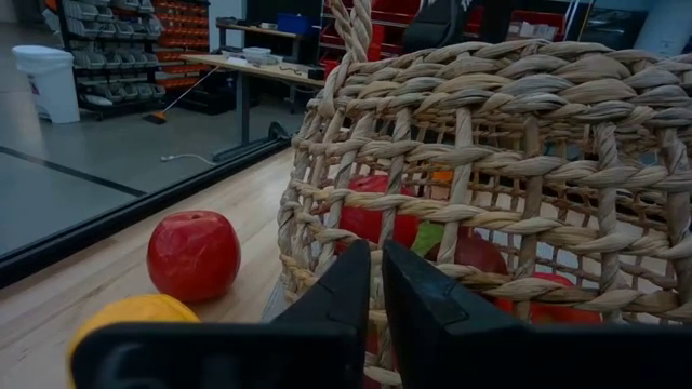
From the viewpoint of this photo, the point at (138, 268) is 14 inches away.
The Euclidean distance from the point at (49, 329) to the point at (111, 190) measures 100 inches.
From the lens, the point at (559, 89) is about 5 inches away.
